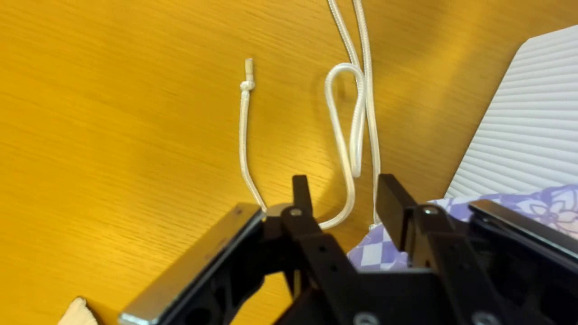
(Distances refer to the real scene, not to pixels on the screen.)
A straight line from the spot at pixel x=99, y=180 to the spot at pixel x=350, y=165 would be 23.3 centimetres long.
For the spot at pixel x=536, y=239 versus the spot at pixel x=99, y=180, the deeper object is the spot at pixel x=99, y=180.
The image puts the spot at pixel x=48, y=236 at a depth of 31.8 centimetres.
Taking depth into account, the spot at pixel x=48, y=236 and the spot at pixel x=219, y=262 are 30.8 centimetres apart.
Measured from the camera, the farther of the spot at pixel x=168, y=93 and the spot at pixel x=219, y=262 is the spot at pixel x=168, y=93.
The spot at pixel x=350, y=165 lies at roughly 30.7 centimetres from the camera.
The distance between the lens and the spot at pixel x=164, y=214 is 31.3 centimetres.
